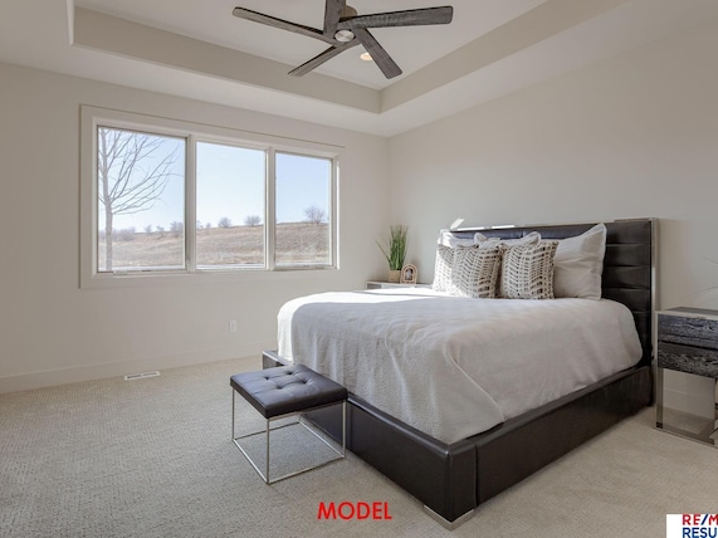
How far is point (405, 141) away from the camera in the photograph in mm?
5237

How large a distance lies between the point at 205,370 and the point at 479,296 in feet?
8.49

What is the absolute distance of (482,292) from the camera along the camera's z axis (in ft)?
10.2

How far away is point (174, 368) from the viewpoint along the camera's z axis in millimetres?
3873

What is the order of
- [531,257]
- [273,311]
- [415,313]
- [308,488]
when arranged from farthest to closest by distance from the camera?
[273,311] > [531,257] > [415,313] > [308,488]

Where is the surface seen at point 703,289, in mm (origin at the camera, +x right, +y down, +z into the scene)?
(2333, 140, 2778)

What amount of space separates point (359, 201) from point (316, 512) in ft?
13.1

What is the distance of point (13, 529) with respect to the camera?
5.27 ft

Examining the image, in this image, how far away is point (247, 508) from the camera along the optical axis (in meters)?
1.76

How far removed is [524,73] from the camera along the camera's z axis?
11.5ft

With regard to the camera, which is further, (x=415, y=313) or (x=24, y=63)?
(x=24, y=63)

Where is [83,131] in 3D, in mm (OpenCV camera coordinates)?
(-2362, -1181, 3456)

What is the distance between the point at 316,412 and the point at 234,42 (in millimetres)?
3099

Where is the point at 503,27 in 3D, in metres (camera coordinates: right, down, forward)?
(1.13, -1.89, 3.18)

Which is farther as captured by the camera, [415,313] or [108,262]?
[108,262]

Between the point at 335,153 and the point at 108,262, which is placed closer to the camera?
the point at 108,262

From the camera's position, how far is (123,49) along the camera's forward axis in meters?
3.07

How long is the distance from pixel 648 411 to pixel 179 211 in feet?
14.1

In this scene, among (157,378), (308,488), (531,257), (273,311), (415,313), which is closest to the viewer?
(308,488)

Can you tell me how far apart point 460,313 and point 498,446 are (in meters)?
0.74

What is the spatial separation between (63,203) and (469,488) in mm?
3717

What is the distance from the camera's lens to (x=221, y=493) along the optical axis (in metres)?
1.87

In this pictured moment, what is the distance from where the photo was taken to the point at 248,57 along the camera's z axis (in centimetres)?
365
